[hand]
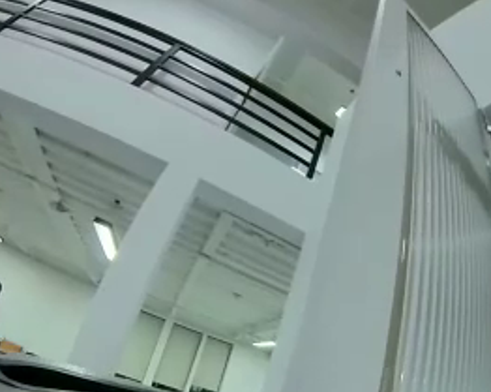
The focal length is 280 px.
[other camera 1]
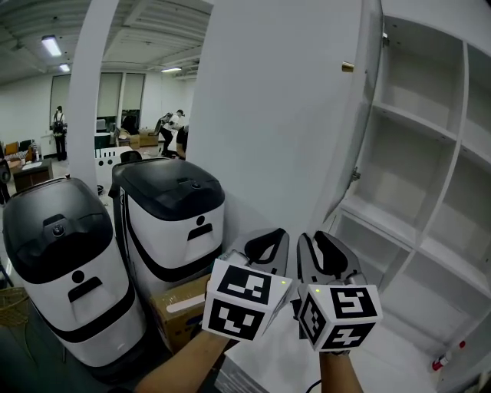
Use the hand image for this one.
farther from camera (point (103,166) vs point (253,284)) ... Point (253,284)
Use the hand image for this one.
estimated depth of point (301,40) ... 3.36 metres
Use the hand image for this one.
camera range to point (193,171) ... 1.78 metres
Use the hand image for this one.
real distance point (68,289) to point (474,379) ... 5.51 metres
